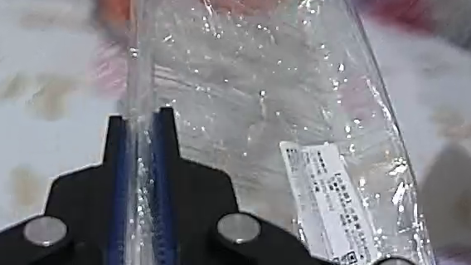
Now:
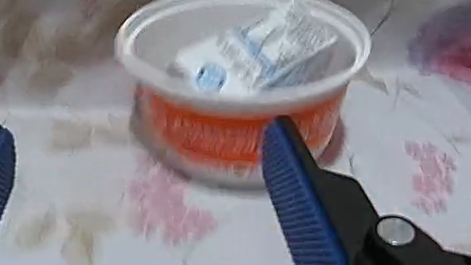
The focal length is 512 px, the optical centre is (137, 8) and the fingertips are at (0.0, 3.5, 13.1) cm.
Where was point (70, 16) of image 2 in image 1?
out of view
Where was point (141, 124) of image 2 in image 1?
[103, 13]
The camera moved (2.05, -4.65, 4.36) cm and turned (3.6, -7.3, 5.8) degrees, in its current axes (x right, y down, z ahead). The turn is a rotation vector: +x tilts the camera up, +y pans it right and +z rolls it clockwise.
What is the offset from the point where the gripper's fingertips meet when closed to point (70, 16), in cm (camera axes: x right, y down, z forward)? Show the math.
In image 1: out of view, so can't triangulate
Estimated depth ≈ 32.8 cm
Right of the camera = (x − centre x) × depth ÷ focal length = (70 − 137) × 32.8 ÷ 512 = -4.3 cm
Down from the camera = (y − centre y) × depth ÷ focal length = (16 − 8) × 32.8 ÷ 512 = 0.5 cm
Offset = (right, down, depth) − fingertips = (-4.3, 0.5, 32.8) − (0.0, 3.5, 13.1) = (-4.3, -3.0, 19.7) cm
Would the fingertips close on that exact spot? no
